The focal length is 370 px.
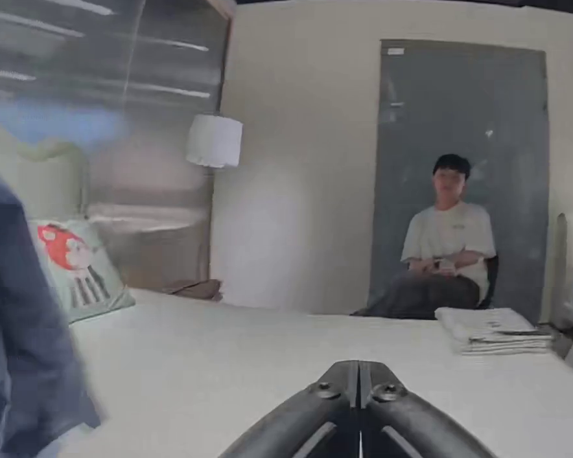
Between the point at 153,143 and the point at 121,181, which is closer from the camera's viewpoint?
the point at 121,181

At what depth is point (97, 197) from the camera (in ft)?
6.148

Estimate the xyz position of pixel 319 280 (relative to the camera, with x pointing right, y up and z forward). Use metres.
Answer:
(0.260, -0.411, 2.933)

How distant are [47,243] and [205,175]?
6.378ft

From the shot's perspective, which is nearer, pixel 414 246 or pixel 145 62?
pixel 414 246

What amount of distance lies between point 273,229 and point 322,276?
55.5 cm

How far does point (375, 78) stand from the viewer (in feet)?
8.982

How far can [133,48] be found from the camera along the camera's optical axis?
1.996 meters

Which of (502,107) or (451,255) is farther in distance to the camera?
(502,107)

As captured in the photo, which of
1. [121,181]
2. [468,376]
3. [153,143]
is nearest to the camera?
[468,376]

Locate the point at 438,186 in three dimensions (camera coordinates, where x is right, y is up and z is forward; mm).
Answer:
(784, 217, 1786)

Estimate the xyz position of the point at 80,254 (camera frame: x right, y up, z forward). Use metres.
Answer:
(-0.747, -0.097, 1.219)

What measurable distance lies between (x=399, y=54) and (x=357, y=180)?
1113mm

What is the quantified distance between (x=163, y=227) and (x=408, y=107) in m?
2.055

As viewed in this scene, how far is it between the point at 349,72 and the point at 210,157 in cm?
135.8

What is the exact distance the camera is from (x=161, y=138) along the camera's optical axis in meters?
2.427

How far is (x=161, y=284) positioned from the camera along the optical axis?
2482 mm

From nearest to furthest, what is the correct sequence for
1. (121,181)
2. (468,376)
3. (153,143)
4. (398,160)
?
(468,376)
(121,181)
(153,143)
(398,160)

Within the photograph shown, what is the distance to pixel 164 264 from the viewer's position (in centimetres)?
252.6

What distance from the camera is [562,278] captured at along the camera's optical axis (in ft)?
7.373

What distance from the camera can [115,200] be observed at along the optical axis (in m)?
2.028

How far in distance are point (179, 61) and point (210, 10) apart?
685mm

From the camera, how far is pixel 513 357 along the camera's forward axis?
0.830 metres
